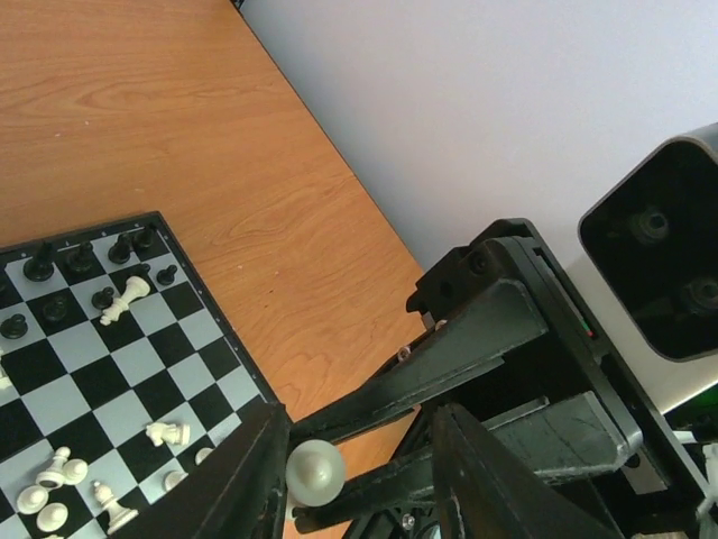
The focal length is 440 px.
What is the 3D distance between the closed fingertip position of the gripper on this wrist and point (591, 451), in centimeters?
5.9

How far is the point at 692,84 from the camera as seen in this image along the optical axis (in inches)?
20.63

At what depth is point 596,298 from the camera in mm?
144

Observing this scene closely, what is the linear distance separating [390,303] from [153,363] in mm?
352

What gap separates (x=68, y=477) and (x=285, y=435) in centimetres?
28.4

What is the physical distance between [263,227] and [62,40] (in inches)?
11.43

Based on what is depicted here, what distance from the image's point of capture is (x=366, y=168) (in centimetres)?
78.8

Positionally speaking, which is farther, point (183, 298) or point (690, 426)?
point (183, 298)

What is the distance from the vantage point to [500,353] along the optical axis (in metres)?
0.12

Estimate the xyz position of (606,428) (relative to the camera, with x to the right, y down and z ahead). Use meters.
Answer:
(0.064, 0.040, 0.110)

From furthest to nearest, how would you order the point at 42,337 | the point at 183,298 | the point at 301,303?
the point at 301,303 > the point at 183,298 > the point at 42,337

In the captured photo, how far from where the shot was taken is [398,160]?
29.60 inches

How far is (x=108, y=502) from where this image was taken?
11.48 inches

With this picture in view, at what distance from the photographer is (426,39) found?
66.1 centimetres

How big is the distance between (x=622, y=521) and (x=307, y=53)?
79.9 cm

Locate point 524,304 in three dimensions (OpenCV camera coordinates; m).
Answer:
(0.048, 0.010, 0.124)

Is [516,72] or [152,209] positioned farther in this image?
[516,72]

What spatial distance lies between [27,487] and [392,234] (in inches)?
21.87

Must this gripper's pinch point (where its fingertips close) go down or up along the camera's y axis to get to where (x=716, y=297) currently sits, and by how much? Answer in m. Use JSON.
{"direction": "up", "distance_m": 0.029}

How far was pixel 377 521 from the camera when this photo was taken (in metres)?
0.45

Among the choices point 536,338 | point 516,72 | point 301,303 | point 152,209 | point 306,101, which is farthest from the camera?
point 306,101

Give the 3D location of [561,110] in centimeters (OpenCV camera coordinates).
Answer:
(28.7, -22.3, 60.6)

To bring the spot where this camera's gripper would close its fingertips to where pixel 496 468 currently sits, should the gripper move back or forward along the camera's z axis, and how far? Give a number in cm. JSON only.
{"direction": "back", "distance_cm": 3.1}

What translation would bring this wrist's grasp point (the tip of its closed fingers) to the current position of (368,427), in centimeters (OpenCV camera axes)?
(0.2, 0.3, 1.0)

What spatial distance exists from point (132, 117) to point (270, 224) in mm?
193

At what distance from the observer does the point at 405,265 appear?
0.71 m
